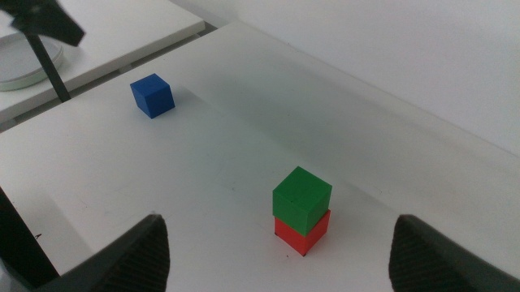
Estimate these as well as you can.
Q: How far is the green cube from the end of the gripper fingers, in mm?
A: 299 mm from the fingertips.
